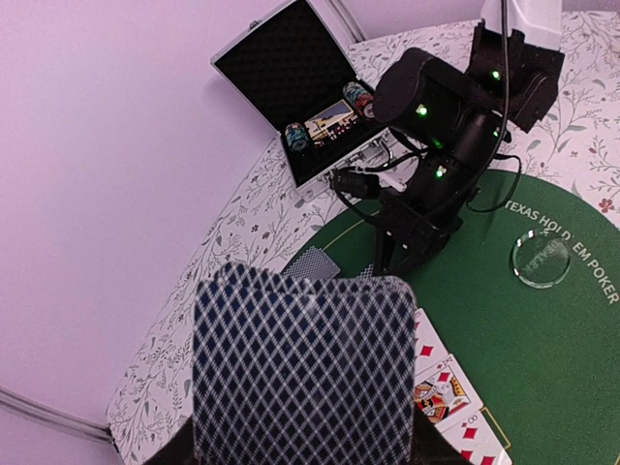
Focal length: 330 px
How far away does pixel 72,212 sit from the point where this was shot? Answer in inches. 19 inches
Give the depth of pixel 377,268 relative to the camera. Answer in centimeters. 35 centimeters
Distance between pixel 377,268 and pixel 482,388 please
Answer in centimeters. 17 centimeters
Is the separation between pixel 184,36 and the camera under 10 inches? Nope
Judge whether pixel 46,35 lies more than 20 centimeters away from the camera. Yep
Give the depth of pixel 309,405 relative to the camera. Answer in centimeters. 6 centimeters
